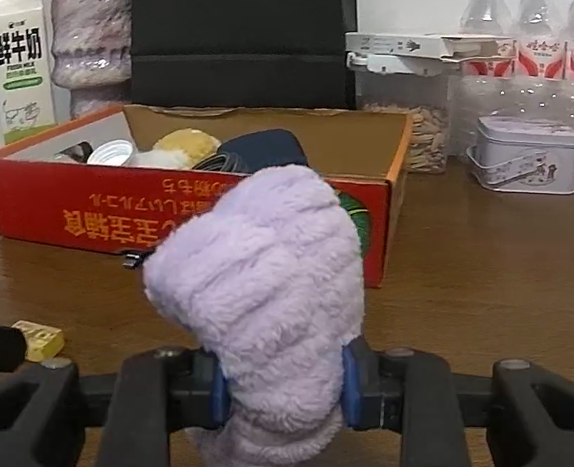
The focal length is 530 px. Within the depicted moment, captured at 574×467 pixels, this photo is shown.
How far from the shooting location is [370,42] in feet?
1.712

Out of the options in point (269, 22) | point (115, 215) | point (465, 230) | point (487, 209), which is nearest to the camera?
point (115, 215)

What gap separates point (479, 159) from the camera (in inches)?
20.53

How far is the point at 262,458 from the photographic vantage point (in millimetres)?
114

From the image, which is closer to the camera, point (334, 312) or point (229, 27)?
point (334, 312)

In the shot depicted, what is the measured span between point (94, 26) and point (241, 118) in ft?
0.715

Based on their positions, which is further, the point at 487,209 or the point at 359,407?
the point at 487,209

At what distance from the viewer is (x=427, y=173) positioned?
1.819 feet

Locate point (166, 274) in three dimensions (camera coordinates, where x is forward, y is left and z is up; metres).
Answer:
(0.113, 0.026, -0.009)

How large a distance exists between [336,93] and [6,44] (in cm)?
40.5

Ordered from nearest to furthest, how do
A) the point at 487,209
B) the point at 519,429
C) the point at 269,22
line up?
1. the point at 519,429
2. the point at 487,209
3. the point at 269,22

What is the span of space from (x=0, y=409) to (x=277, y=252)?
63mm

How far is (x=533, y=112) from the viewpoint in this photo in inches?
21.54

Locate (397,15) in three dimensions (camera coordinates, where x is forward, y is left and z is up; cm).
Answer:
(59.5, -13.4, 26.2)

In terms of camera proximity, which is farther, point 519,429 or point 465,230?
point 465,230

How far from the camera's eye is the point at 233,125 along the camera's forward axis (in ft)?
1.814

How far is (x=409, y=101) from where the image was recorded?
53.3 cm

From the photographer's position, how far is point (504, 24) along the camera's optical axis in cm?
54.5

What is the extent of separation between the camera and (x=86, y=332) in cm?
29.0

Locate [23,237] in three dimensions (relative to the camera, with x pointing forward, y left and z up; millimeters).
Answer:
(406, 219, -5)

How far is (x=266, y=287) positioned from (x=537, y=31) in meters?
0.572

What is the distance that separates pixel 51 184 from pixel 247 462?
31.8 centimetres

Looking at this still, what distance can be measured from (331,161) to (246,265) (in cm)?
44.0
